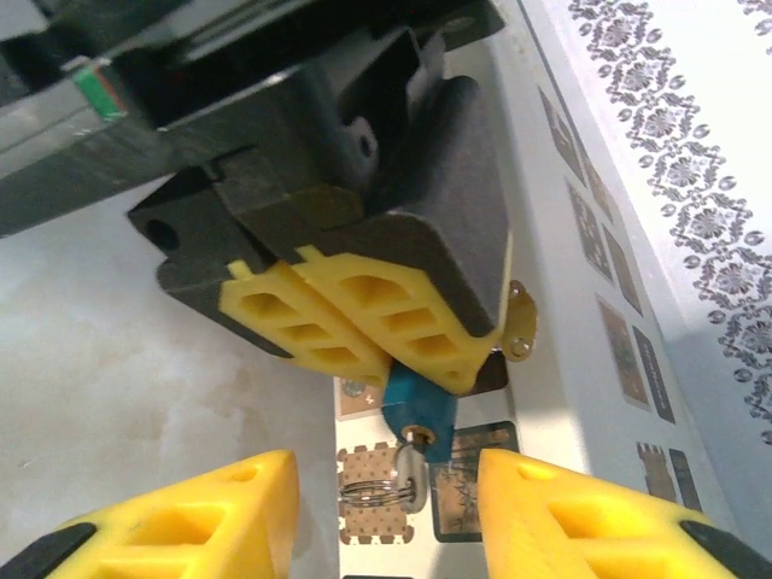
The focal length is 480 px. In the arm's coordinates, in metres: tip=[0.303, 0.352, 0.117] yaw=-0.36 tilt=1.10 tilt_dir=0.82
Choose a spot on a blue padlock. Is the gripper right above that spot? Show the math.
Blue padlock: at (416, 404)
Going straight down, the gripper lands at: (206, 512)
Error right in the image ≈ 0.008 m
Error up in the image ≈ 0.015 m
Image right, in the arm's axes = (cos(yaw), sin(yaw)) = (cos(-0.36), sin(-0.36)) = (0.936, -0.352)
Image up, in the arm's axes = (-sin(yaw), cos(yaw)) = (0.352, 0.936)
Move = error right × image right + error up × image up = 0.008 × (0.936, -0.352) + 0.015 × (0.352, 0.936) = (0.013, 0.011) m
New position = tip + move = (0.303, 0.352) + (0.013, 0.011) = (0.316, 0.363) m
Distance to move = √(0.013² + 0.011²) = 0.017 m
Lined up (within 0.02 m)? 0.017 < 0.02, so yes
